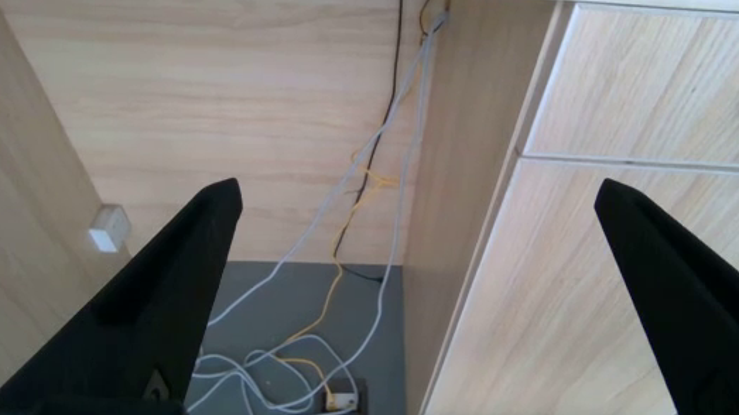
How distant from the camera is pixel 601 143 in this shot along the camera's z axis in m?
0.327

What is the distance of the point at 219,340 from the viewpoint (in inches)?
46.40

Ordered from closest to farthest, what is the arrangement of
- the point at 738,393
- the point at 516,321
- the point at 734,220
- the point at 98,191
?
the point at 738,393
the point at 734,220
the point at 516,321
the point at 98,191

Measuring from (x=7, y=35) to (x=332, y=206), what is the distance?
689mm

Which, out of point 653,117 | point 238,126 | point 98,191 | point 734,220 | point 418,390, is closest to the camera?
point 653,117

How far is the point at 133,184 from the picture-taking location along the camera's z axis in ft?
3.759

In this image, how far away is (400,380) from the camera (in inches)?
44.08

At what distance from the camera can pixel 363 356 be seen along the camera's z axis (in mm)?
1153

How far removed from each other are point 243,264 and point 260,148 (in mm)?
401

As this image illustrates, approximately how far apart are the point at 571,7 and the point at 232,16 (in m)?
0.716

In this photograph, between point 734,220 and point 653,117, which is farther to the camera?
point 734,220

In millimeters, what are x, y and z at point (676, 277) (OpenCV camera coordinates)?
(62, 14, 94)

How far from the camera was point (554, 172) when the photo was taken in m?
0.350

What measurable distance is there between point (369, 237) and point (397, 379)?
35.2 cm

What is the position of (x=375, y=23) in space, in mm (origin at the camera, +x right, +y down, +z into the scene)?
(11, -315, 838)

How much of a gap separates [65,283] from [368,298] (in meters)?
0.683

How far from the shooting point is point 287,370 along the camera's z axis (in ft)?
3.710

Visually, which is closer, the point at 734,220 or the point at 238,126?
the point at 734,220

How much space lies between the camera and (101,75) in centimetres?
94.3

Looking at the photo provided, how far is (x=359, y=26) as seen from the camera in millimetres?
844

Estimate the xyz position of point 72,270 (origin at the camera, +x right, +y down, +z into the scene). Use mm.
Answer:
(-654, 141, 1088)

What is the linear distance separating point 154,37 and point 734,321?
0.969 m

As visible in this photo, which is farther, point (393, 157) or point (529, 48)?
point (393, 157)
